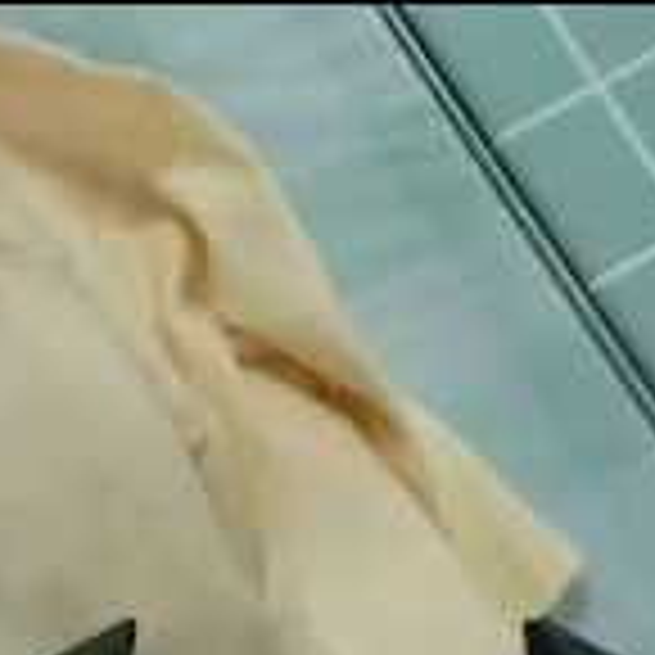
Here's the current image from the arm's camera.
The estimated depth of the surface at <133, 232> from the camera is 31.4 centimeters.
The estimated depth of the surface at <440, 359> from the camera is 30.5 centimeters.
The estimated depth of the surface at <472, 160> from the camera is 31.7 centimeters.
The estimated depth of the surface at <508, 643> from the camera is 28.2 centimeters.
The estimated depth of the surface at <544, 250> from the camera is 30.9 centimeters.
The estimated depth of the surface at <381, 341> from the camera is 30.7 centimeters.
